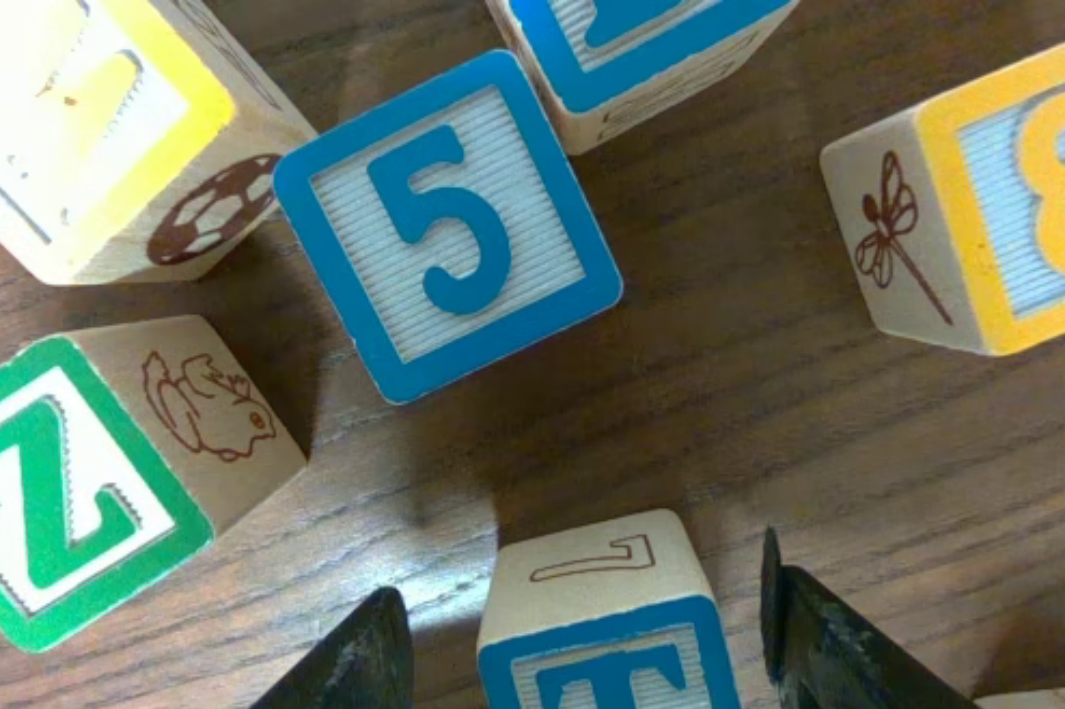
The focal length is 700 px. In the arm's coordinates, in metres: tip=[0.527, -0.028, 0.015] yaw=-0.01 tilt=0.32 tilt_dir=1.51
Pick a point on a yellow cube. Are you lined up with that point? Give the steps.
Yellow cube: pixel (93, 117)
Spot straight below the gripper: (571, 641)
Offset right in the image ~ -0.051 m
Offset up in the image ~ 0.064 m
Image right, in the arm's axes = (cos(yaw), sin(yaw)) = (cos(-0.01), sin(-0.01)) = (1.000, -0.010)
Image up, in the arm's axes = (-sin(yaw), cos(yaw)) = (0.010, 1.000)
Move = offset right * image right + offset up * image up = -0.051 * (1.000, -0.010) + 0.064 * (0.010, 1.000) = (-0.050, 0.065) m
New position = tip + move = (0.527, -0.028) + (-0.050, 0.065) = (0.477, 0.037) m
Distance to move = sqrt((-0.050)**2 + 0.065**2) = 0.082 m
Lined up (within 0.02 m)? 0.082 >= 0.02, so no
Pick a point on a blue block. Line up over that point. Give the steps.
Blue block: pixel (443, 223)
Spot straight below the gripper: (571, 641)
Offset right in the image ~ -0.015 m
Offset up in the image ~ 0.054 m
Image right, in the arm's axes = (cos(yaw), sin(yaw)) = (cos(-0.01), sin(-0.01)) = (1.000, -0.010)
Image up, in the arm's axes = (-sin(yaw), cos(yaw)) = (0.010, 1.000)
Move = offset right * image right + offset up * image up = -0.015 * (1.000, -0.010) + 0.054 * (0.010, 1.000) = (-0.014, 0.054) m
New position = tip + move = (0.527, -0.028) + (-0.014, 0.054) = (0.513, 0.026) m
Distance to move = sqrt((-0.014)**2 + 0.054**2) = 0.056 m
Lined up to begin with (within 0.02 m)? 0.056 >= 0.02, so no
